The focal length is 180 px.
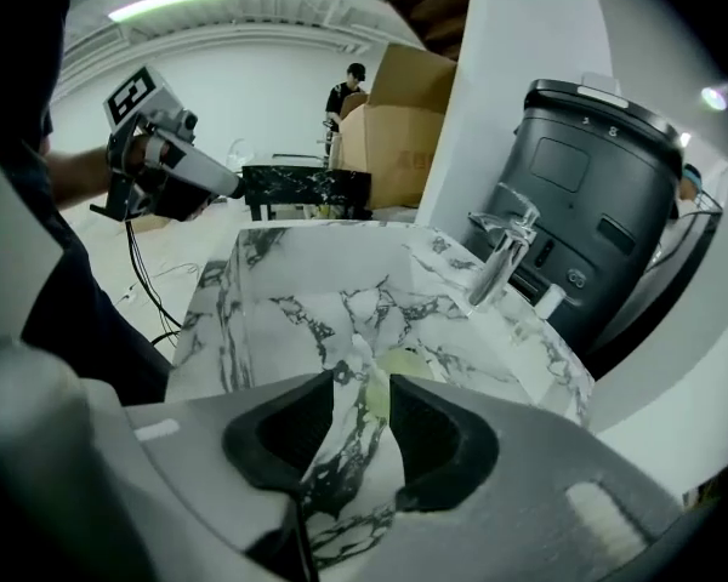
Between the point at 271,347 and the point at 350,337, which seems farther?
the point at 350,337

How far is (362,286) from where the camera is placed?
0.451m

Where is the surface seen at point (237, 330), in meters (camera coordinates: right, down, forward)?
(-0.157, 0.050, 0.198)

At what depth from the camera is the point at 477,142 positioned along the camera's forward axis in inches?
20.24

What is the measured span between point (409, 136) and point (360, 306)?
0.755 meters

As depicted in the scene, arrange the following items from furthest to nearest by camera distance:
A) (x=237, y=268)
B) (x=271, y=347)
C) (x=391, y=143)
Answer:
(x=391, y=143), (x=271, y=347), (x=237, y=268)

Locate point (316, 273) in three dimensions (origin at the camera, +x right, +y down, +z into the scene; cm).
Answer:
(-9.9, -3.6, 37.0)

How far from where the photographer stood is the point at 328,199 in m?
0.686

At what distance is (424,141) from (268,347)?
948mm

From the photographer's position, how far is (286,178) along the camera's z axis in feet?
1.872

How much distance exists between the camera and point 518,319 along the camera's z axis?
248 mm

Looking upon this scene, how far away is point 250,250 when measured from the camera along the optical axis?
28.0 cm

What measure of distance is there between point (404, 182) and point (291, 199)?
1.641 feet

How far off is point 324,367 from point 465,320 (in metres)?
0.238

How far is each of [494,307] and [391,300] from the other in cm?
23.3

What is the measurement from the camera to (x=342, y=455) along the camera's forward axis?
19.6 cm

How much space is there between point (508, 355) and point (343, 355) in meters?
0.260

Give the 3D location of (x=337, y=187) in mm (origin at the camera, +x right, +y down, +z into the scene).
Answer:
(-104, -414, 666)

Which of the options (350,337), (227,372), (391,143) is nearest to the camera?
(227,372)

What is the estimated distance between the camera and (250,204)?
0.579 meters

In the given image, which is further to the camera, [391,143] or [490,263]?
[391,143]

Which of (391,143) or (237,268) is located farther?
(391,143)

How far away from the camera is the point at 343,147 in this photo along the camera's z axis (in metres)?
0.886
